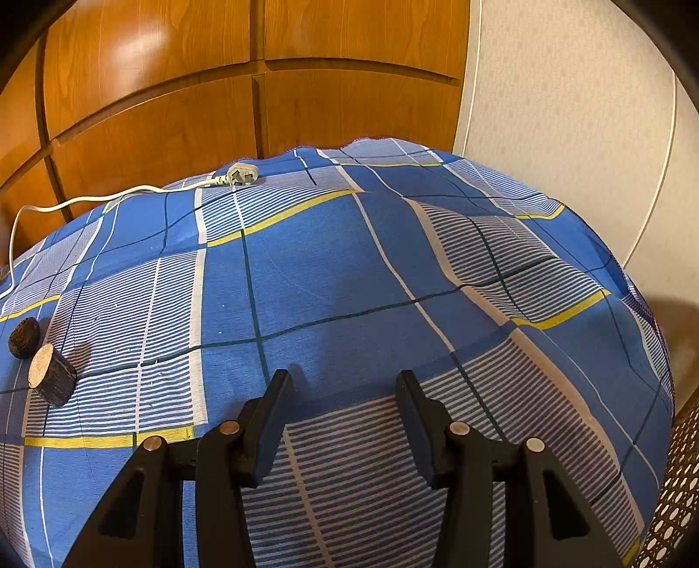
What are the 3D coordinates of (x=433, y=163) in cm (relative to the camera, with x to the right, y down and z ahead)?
(14.0, -22.1, 36.3)

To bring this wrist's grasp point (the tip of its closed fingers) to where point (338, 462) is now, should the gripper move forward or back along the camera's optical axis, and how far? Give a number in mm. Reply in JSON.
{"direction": "back", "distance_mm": 32}

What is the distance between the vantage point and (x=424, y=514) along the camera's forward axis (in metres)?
0.08

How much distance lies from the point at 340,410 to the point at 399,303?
0.08 meters

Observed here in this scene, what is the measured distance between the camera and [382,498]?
0.284 feet

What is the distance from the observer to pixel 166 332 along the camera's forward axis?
13.9cm

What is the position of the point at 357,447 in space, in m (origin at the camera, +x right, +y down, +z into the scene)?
(0.006, 0.061, 0.102)

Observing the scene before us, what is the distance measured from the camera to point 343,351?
0.14m

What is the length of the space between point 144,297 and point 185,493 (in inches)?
5.63

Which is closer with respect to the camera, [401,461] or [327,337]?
[401,461]

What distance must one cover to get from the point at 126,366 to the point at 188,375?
49mm

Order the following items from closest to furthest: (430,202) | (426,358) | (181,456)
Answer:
(181,456) → (426,358) → (430,202)

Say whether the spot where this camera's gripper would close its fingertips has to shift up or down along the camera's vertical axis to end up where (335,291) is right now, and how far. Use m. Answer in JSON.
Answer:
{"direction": "up", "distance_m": 0.044}

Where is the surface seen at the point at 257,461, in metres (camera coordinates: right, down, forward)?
(-0.024, 0.044, 0.064)

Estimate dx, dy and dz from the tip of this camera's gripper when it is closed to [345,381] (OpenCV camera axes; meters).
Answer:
(0.000, 0.000, -0.004)

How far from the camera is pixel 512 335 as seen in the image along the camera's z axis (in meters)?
0.13

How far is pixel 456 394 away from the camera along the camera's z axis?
4.72 inches

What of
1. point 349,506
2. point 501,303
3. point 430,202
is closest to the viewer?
point 349,506

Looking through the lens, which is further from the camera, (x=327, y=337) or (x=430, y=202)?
(x=430, y=202)

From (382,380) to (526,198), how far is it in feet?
1.23

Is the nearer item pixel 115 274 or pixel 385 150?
pixel 115 274

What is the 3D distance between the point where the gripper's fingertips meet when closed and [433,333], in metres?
0.06

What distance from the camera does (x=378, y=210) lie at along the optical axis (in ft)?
0.65

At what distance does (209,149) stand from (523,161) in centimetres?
52.1

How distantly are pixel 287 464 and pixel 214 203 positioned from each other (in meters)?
0.22

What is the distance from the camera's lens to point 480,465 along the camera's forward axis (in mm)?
55

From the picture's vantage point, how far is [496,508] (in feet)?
0.25
